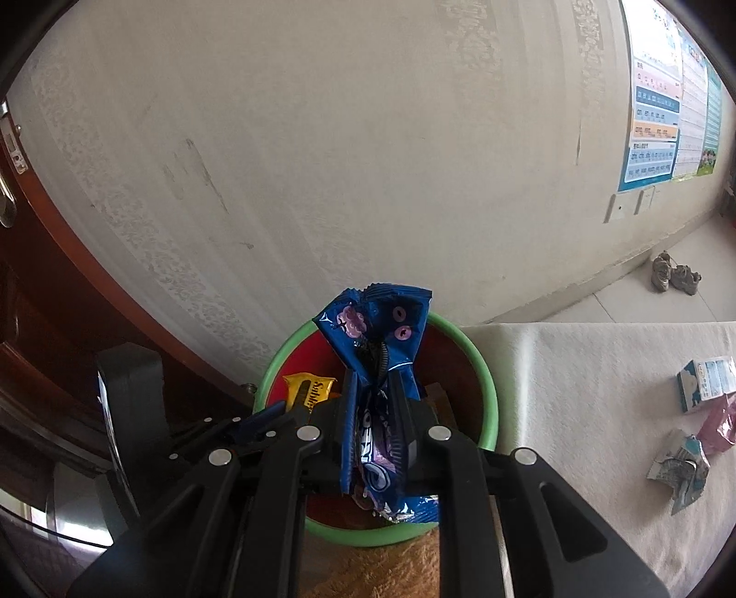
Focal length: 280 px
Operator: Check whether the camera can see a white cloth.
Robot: yes
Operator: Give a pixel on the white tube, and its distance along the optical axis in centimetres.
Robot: I can't spot any white tube.
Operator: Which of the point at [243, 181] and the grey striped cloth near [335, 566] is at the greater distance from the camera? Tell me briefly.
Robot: This photo doesn't show any grey striped cloth.
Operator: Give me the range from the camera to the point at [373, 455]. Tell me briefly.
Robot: Depth: 10.4cm.
